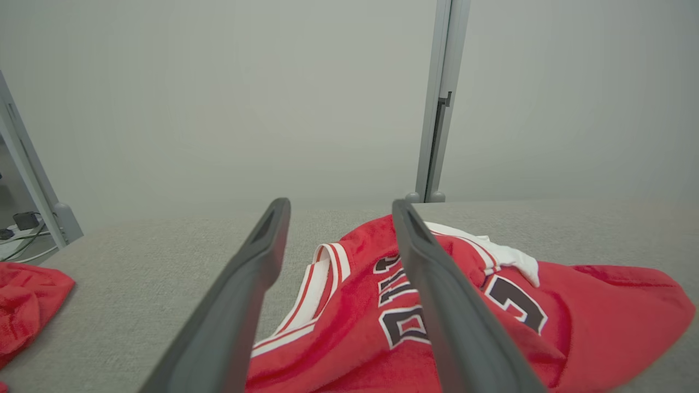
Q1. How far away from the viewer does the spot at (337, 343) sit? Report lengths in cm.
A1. 16.0 centimeters

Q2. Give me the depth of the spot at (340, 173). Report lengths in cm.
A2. 70.1 centimeters

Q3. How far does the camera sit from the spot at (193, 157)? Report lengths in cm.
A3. 66.7 centimeters

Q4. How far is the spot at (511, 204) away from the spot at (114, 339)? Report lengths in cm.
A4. 51.9 centimeters

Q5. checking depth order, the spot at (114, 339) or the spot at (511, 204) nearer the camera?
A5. The spot at (114, 339)

